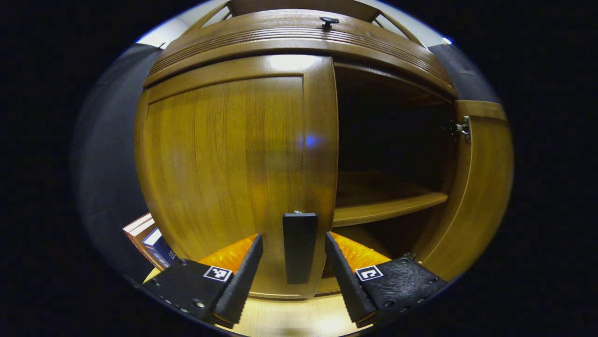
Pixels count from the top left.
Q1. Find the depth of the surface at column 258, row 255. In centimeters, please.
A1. 10.5 cm.

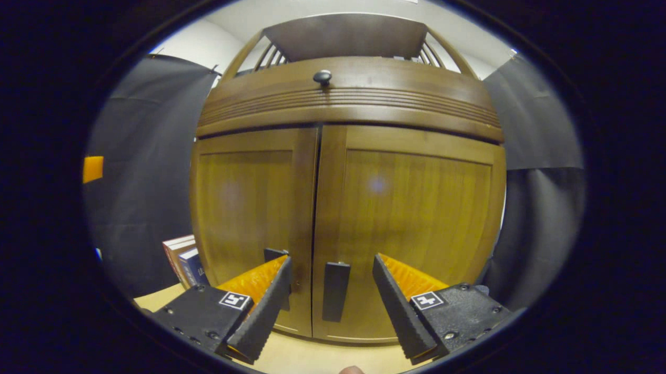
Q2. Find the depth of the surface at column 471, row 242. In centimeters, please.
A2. 19.4 cm.

